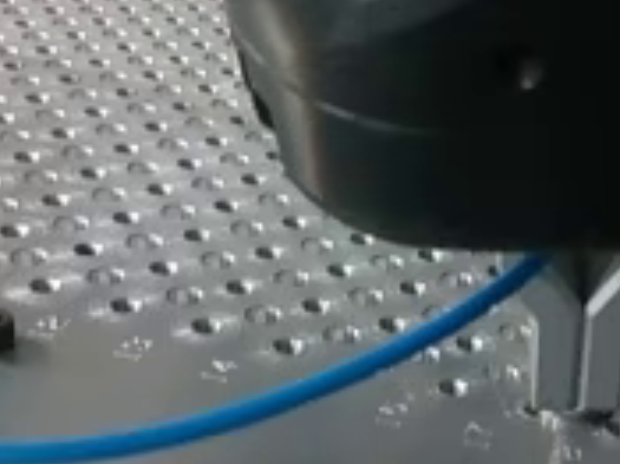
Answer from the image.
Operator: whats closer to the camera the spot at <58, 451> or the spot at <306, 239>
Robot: The spot at <58, 451>
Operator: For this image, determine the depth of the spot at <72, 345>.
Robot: Around 0.250m
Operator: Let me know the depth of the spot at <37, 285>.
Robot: Around 0.274m
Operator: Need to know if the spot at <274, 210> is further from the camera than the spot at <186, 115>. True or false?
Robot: False
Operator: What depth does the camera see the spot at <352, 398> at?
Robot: Around 0.240m
